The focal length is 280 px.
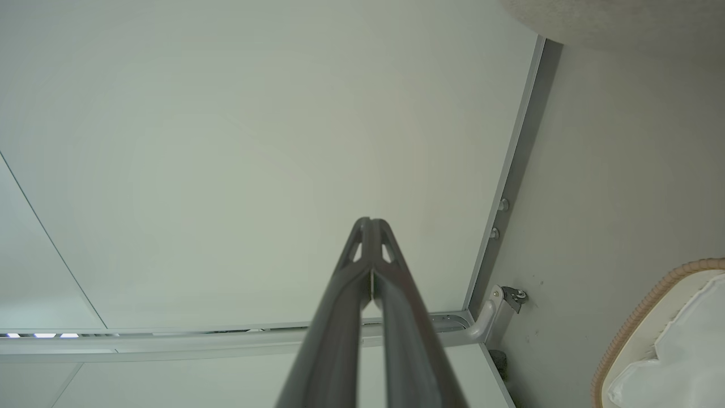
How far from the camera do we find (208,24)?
0.500 meters

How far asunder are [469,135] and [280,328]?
784 millimetres

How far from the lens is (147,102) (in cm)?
54.3

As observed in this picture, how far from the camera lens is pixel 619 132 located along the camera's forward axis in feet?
1.522

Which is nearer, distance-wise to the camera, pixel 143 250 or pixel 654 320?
pixel 654 320

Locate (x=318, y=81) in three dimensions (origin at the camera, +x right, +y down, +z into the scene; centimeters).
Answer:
(-8.9, -24.9, 56.5)

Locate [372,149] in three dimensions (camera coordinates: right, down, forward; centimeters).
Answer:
(2.3, -12.3, 64.2)

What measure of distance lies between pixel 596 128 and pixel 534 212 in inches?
9.46

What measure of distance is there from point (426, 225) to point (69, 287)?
3.224 feet

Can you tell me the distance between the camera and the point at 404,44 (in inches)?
21.35

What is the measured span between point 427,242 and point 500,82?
43.5cm

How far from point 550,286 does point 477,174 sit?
1.014ft

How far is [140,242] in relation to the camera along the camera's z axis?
0.691 metres

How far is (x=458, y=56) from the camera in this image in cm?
55.9

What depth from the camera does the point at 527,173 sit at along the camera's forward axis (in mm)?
713

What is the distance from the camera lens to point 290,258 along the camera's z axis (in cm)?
76.4

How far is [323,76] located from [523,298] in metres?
0.715

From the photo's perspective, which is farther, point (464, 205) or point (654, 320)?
point (464, 205)

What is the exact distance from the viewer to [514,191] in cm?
76.5

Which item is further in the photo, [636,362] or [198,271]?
[198,271]

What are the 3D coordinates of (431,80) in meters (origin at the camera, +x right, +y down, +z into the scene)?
(0.144, -0.256, 0.578)

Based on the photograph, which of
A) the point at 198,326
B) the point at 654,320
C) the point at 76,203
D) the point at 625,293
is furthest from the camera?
the point at 198,326

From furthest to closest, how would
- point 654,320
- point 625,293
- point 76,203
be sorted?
point 76,203 → point 625,293 → point 654,320
